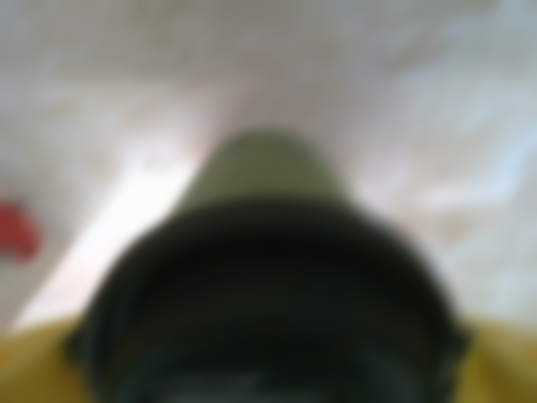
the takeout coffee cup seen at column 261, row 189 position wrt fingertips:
0.1 inches left, 1.7 inches up, 0.1 inches forward
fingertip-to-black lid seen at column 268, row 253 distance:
1.6 inches
